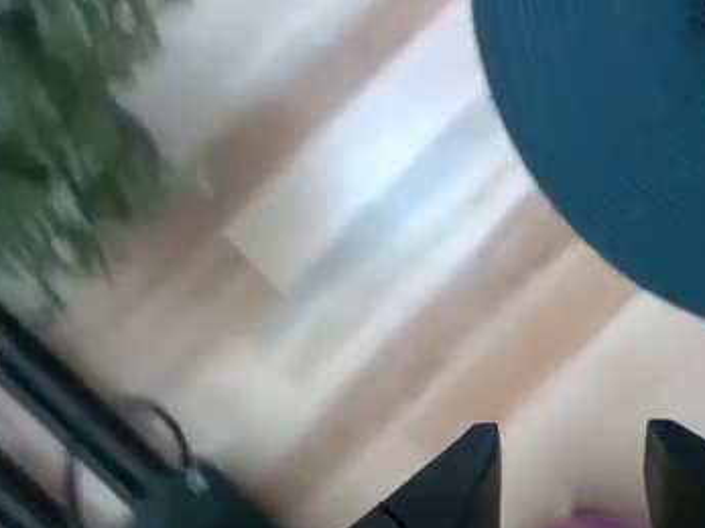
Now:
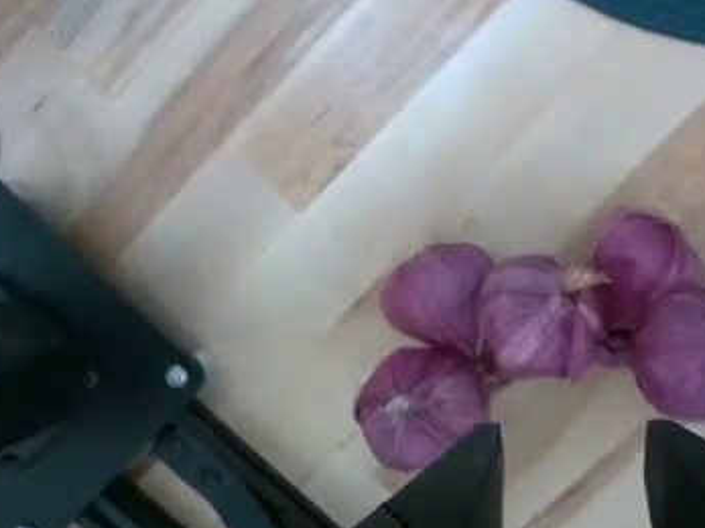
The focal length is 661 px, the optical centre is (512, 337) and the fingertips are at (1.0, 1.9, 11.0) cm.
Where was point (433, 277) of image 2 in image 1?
out of view
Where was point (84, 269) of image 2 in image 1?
[263, 523]
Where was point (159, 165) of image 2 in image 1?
[334, 441]
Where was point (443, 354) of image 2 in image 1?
out of view
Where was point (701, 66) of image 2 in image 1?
out of view
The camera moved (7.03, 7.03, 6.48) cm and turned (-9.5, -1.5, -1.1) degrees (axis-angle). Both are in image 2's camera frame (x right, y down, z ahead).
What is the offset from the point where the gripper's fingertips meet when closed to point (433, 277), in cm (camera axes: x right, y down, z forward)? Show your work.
In image 1: out of view, so can't triangulate
Depth ≈ 25.3 cm
Right of the camera = (x - centre x) * depth / focal length = (433 - 512) * 25.3 / 661 = -3.0 cm
Down from the camera = (y - centre y) * depth / focal length = (277 - 337) * 25.3 / 661 = -2.3 cm
Offset = (right, down, depth) - fingertips = (-3.0, -2.3, 25.3) - (1.0, 1.9, 11.0) = (-4.0, -4.2, 14.3) cm
Between the fingers? no
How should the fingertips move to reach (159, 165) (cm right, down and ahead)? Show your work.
In image 1: (334, 441)
Lens distortion: small
Without the rotation = (334, 441) rotated by (9.5, 1.5, 1.1) degrees = (354, 327)
Shift in x = 354 - 159 = 195 px
Pixels from centre = 354 - 512 = -158 px
Depth = (focal length * move right - pixels from centre * move ahead) / shift = (661 * 7.03 - (-158) * 6.48) / 195 = (4646.83 - (-1023.84)) / 195 = 5670.67 / 195 = 29.1 cm
Right of the camera ≈ -15.7 cm
Down from the camera ≈ -7.7 cm
Offset = (right, down, depth) - fingertips = (-15.7, -7.7, 29.1) - (1.0, 1.9, 11.0) = (-16.7, -9.6, 18.1) cm
Between the fingers? no
